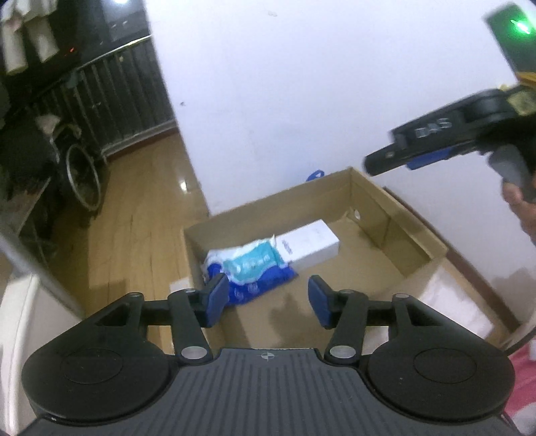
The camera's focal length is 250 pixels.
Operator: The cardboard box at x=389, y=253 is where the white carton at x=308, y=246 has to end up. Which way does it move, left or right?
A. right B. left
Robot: A
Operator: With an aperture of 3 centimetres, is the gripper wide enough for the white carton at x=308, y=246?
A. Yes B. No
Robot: B
